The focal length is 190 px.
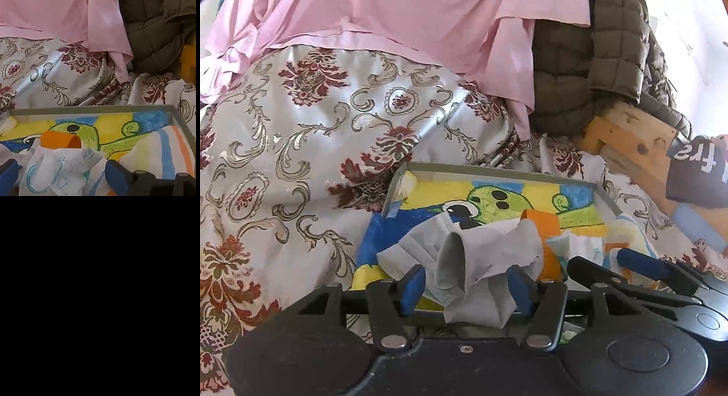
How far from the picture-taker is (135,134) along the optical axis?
328mm

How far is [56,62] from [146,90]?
237 mm

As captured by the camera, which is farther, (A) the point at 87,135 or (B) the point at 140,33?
(B) the point at 140,33

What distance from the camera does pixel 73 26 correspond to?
0.80m

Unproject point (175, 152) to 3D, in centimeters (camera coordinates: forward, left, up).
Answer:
(15.9, -7.0, -4.6)

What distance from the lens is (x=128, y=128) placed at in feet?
1.12

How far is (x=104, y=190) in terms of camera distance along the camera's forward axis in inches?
5.73

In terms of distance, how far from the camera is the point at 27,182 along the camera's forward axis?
141 mm

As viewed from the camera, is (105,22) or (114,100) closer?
(114,100)

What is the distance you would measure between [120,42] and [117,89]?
0.509ft

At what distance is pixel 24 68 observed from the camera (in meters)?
0.47

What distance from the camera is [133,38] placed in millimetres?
574

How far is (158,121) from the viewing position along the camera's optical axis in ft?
1.13

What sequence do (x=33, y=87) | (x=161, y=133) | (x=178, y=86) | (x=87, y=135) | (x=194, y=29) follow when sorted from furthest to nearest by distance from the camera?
(x=194, y=29), (x=33, y=87), (x=178, y=86), (x=87, y=135), (x=161, y=133)

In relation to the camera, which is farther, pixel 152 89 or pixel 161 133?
pixel 152 89

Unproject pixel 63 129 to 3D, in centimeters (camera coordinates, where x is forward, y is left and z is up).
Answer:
(36.3, 6.5, -5.9)

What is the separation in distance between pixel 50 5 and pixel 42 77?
0.51 meters

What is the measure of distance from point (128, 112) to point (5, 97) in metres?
0.26

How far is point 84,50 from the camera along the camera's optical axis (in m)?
0.59

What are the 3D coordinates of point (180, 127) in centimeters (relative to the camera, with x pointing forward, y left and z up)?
(29.7, -13.6, -4.5)

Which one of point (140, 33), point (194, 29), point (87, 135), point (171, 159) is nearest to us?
point (171, 159)

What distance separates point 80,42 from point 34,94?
16.62 inches

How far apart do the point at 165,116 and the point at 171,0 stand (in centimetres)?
30.9
